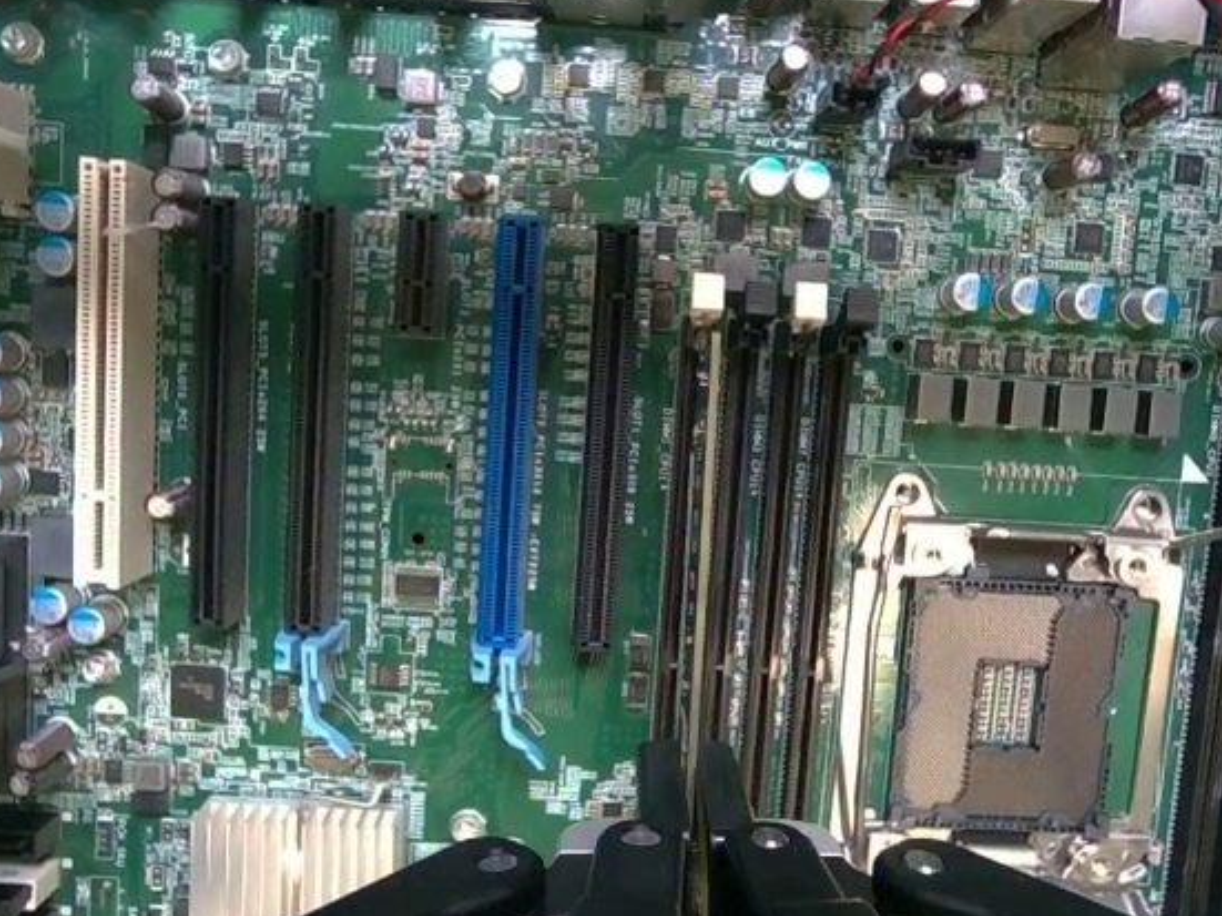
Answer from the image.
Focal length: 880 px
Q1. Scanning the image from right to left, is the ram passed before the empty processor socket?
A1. no

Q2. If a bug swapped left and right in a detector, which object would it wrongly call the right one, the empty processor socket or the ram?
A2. the ram

